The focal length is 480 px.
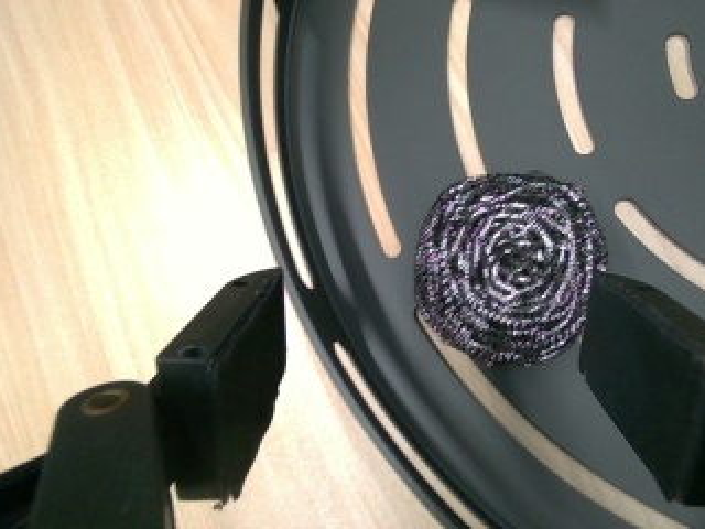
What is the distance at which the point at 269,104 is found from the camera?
0.663 ft

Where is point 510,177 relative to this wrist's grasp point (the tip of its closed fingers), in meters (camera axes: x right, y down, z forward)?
(0.030, -0.032, 0.029)

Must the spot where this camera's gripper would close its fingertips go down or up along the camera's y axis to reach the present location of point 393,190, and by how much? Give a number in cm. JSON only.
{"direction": "up", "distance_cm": 3.5}

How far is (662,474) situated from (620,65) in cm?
15.6

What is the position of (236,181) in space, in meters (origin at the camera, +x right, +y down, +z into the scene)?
(-0.048, -0.034, 0.202)

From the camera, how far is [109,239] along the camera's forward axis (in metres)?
0.21

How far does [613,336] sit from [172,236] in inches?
6.91

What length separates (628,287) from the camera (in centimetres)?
8.2

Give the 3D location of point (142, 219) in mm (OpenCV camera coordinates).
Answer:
(-90, -19, 211)

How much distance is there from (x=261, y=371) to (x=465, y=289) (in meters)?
0.07

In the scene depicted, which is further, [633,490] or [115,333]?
[115,333]

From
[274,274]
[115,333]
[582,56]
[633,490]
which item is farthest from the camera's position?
[115,333]

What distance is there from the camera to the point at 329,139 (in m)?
0.19

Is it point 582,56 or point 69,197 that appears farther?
point 69,197

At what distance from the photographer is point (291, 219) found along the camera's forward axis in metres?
0.19

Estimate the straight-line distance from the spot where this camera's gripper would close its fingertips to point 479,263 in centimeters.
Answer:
3.2

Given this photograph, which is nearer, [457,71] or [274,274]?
[274,274]

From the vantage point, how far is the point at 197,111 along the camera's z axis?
0.21 metres

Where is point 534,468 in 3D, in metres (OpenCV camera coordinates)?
(0.063, 0.071, 0.161)

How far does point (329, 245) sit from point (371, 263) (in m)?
0.02

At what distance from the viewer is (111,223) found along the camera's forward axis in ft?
0.71

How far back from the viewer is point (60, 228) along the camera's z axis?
0.726ft

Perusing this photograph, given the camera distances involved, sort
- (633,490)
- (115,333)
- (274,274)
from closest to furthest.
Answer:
(274,274) < (633,490) < (115,333)

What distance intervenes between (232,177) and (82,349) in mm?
97

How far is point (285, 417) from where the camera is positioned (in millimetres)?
185

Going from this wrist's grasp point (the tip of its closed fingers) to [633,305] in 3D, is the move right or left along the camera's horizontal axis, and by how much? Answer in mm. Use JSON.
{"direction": "right", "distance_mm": 30}

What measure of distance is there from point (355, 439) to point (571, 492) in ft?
0.25
